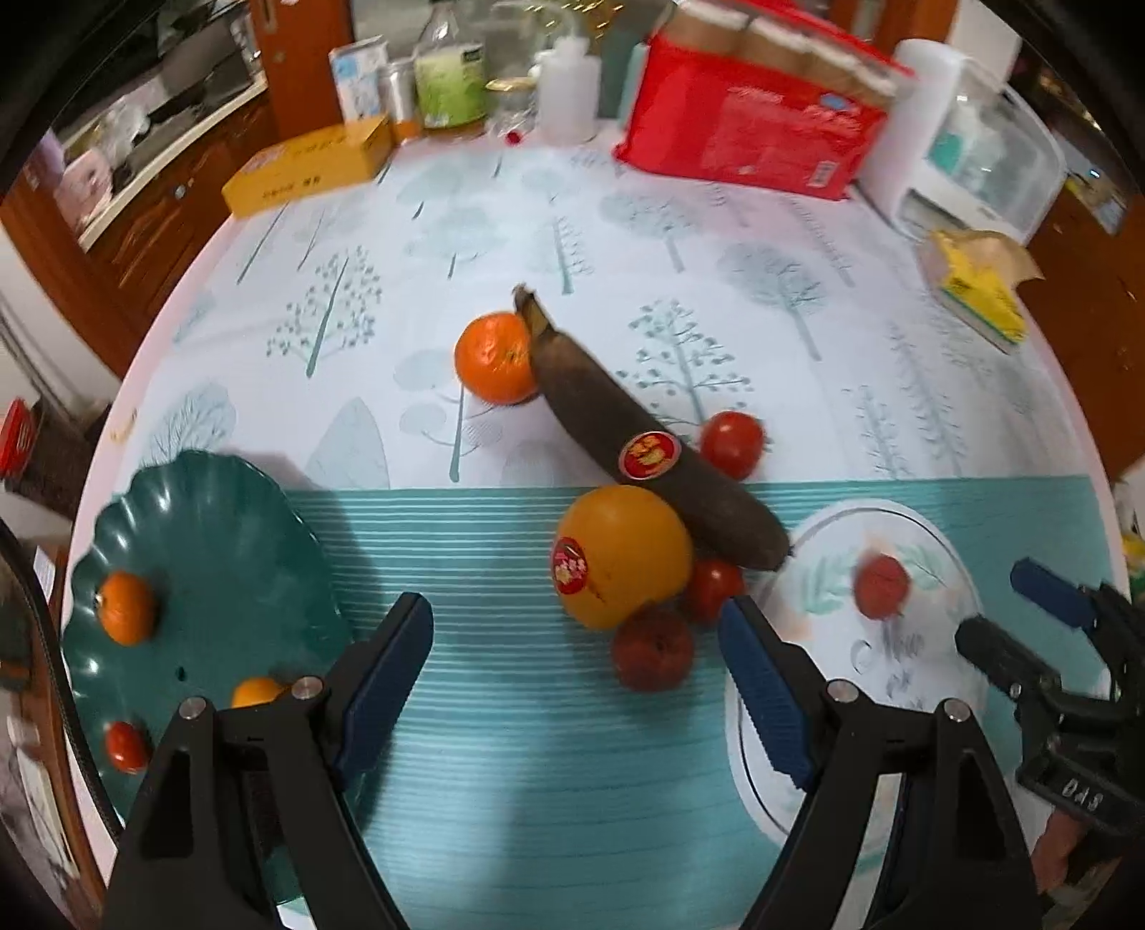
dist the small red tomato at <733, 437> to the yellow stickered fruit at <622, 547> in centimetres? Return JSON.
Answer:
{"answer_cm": 8.5}
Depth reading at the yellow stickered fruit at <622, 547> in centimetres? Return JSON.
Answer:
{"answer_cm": 14.6}
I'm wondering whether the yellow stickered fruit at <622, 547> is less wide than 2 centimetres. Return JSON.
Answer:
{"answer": false}
